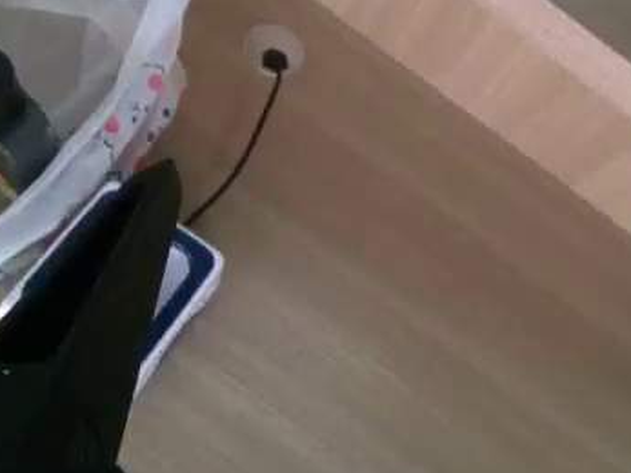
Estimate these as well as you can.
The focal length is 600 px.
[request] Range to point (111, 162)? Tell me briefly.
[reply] Roughly 435 millimeters from the viewpoint.
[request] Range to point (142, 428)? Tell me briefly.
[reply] Roughly 406 millimeters from the viewpoint.
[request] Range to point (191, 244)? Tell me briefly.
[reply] Roughly 426 millimeters from the viewpoint.
